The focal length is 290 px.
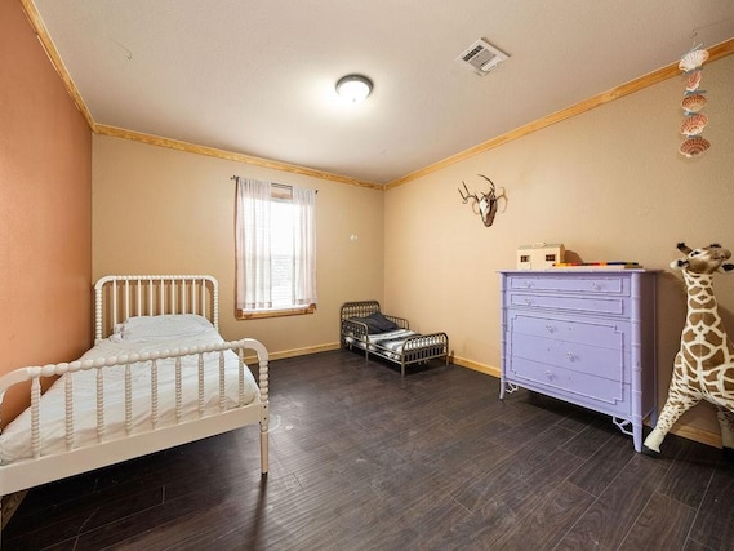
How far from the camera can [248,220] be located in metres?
3.44

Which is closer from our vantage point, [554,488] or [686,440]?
[554,488]

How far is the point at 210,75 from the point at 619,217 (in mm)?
3275

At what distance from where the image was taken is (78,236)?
88.5 inches

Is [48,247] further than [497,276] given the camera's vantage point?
No

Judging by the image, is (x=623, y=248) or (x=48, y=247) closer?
(x=48, y=247)

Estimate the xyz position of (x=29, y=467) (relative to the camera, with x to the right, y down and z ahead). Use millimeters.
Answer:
(-1287, 729, 1013)

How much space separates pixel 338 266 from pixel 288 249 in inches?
32.3

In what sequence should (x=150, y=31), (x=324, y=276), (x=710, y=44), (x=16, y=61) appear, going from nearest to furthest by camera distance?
(x=16, y=61) → (x=150, y=31) → (x=710, y=44) → (x=324, y=276)

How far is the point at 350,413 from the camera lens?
7.63 feet

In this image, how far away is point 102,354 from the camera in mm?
1996

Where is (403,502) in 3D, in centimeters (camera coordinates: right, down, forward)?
(17, 112, 144)

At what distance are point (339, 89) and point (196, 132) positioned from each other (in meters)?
1.66

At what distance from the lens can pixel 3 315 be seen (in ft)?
4.05

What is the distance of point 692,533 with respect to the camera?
4.39 feet

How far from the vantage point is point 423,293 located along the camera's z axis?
13.4 ft

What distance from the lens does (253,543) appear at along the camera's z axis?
3.86 ft

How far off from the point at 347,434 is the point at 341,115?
2.64 m

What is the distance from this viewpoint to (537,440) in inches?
79.4

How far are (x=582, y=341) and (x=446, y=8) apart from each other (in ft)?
7.55

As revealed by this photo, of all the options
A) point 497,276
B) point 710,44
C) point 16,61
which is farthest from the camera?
point 497,276

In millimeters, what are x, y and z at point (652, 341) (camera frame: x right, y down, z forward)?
(1974, 457, 2144)

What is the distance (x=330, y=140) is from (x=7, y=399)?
9.98 ft
